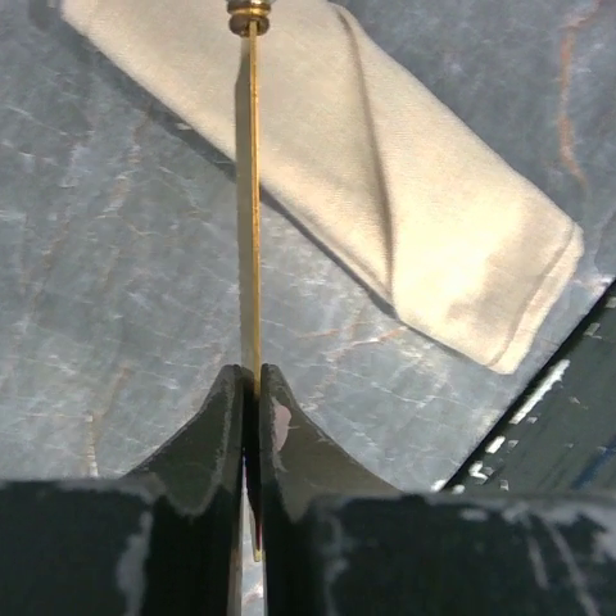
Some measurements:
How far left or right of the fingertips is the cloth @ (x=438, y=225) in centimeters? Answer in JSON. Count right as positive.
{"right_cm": 8.4}

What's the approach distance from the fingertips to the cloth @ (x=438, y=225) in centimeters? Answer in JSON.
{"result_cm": 11.0}

